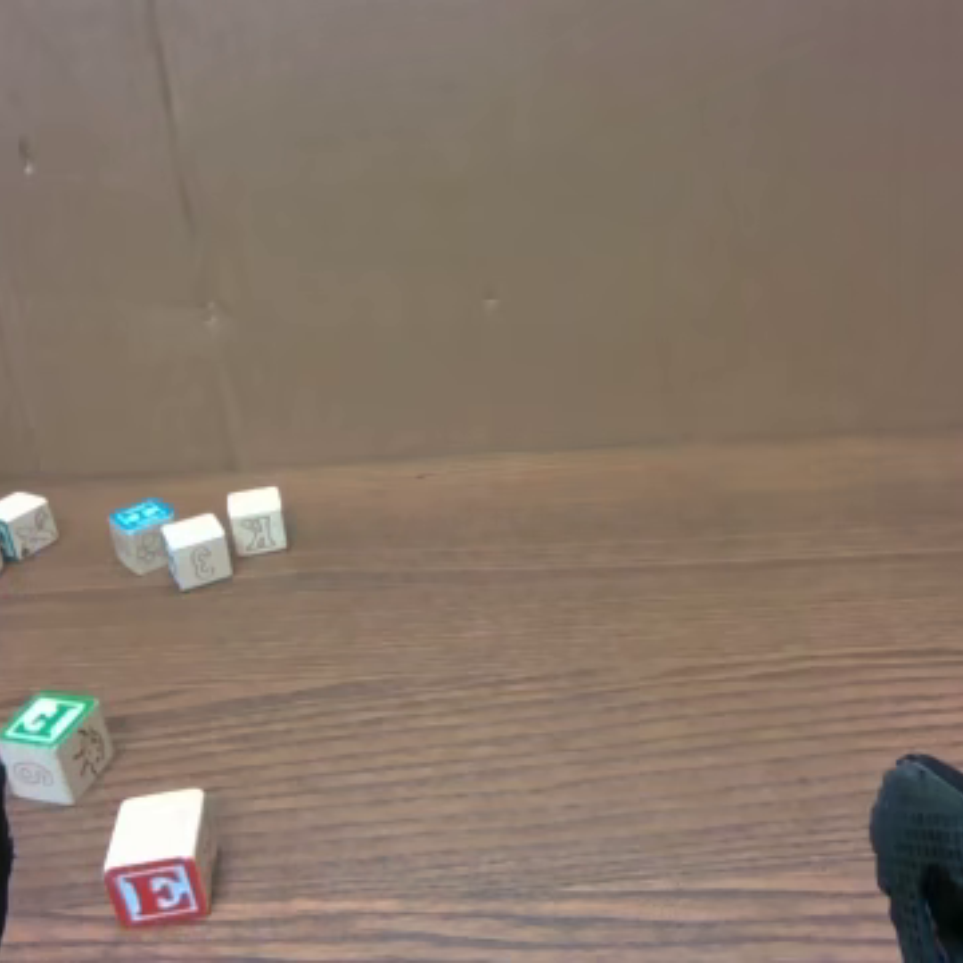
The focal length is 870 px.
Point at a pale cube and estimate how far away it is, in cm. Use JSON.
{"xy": [196, 552], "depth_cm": 48.2}
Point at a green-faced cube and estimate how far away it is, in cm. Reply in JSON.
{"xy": [54, 739], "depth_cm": 33.9}
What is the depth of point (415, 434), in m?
0.629
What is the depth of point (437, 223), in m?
0.564
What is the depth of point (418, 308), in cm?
58.9
